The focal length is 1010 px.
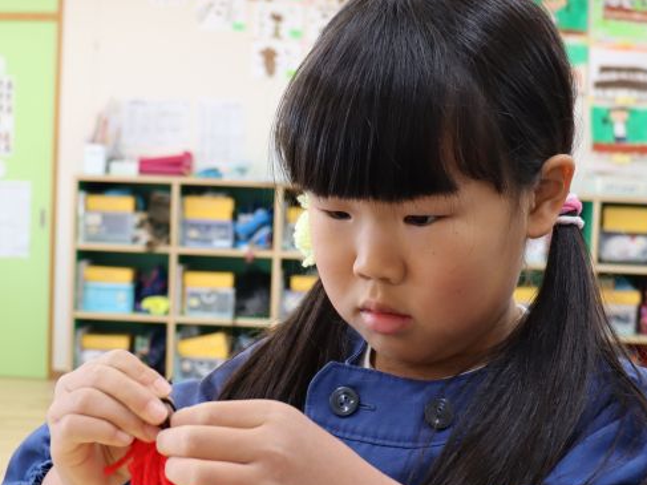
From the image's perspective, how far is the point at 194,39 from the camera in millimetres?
4956

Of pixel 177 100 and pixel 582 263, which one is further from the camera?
pixel 177 100

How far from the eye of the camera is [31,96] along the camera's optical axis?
4944mm

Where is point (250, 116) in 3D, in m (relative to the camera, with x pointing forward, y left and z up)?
(4.97, 0.36, 0.62)

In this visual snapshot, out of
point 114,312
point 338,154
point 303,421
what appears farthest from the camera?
point 114,312

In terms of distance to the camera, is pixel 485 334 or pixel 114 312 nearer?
pixel 485 334

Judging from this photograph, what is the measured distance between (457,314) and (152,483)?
0.26m

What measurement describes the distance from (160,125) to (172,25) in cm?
49

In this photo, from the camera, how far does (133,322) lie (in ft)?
15.8

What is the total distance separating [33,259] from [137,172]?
2.64 ft

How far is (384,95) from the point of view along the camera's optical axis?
2.34ft

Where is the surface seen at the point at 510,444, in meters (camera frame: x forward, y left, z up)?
(0.71, -0.13, -0.14)

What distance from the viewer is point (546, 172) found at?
77cm

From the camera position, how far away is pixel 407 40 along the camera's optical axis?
0.73 metres

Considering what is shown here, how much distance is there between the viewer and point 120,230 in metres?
4.59

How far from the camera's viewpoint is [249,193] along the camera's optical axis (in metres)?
4.77

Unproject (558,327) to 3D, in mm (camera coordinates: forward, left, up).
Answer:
(796, -182, -66)

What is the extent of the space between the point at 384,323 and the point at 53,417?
246 mm

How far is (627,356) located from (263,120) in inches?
169

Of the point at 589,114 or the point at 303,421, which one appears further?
the point at 589,114

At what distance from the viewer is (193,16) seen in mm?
4952

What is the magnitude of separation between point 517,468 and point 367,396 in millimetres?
132

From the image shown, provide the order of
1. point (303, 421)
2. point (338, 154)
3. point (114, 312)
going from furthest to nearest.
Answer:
1. point (114, 312)
2. point (338, 154)
3. point (303, 421)
